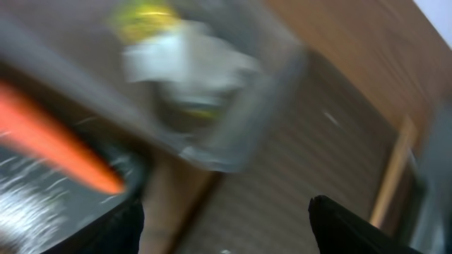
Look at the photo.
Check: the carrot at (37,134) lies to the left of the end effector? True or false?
true

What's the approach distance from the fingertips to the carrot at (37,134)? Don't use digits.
ten centimetres

